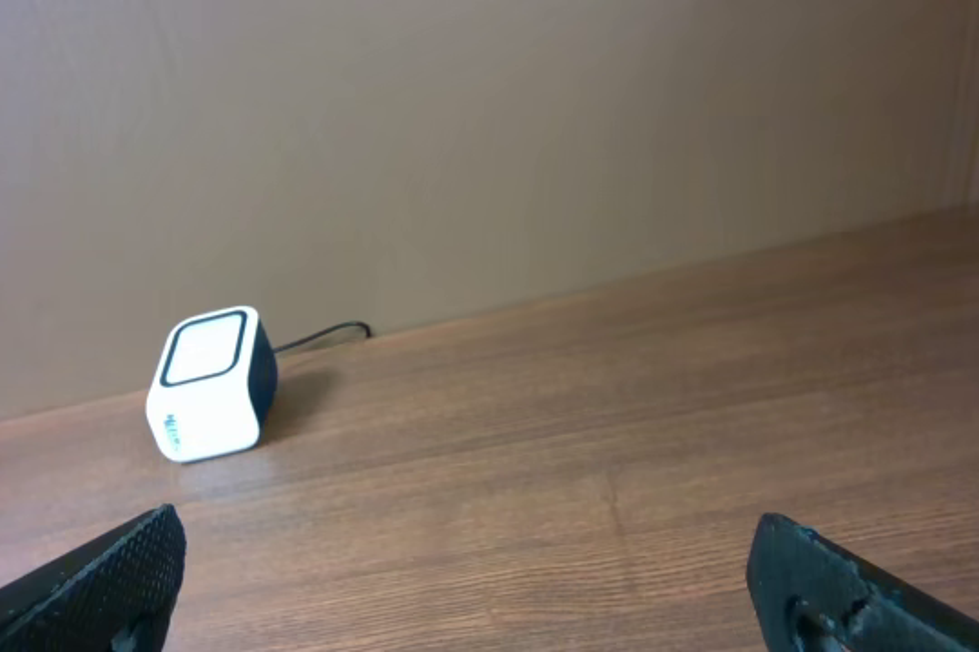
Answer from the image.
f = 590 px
Moving straight along its axis, the tool tip reaches the level of the white barcode scanner after 13.6 inches.
The TCP must translate sideways to align with the white barcode scanner, by 8.2 inches left.
